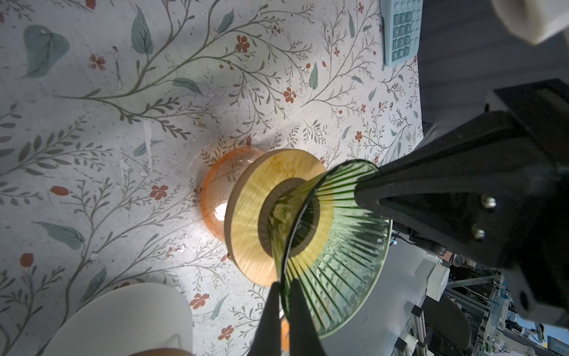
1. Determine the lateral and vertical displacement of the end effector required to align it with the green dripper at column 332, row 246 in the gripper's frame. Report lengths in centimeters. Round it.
Right 4 cm, down 3 cm.
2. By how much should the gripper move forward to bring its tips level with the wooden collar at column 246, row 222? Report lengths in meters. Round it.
0.04 m.
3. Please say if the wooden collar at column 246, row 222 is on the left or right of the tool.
Left.
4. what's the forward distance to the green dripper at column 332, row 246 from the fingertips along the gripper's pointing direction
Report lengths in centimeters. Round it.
6 cm.
